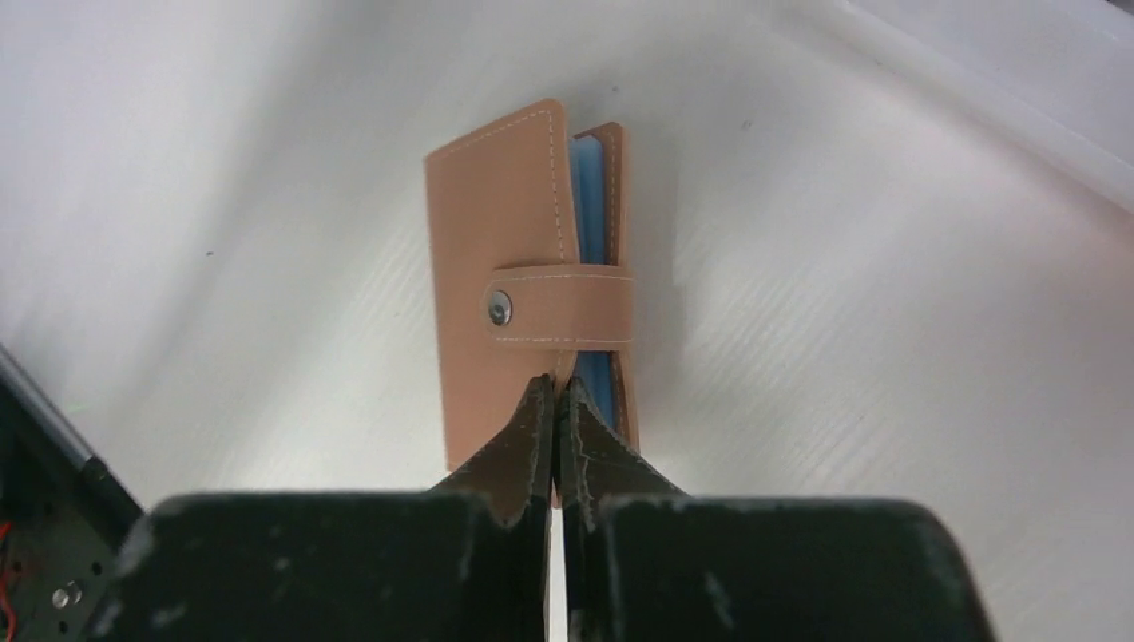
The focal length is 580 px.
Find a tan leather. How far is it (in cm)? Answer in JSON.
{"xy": [569, 297], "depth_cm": 14.2}
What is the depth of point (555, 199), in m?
0.15
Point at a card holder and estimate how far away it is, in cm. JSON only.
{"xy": [532, 306], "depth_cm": 14.9}
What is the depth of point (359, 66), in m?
0.21
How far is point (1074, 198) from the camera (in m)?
0.15
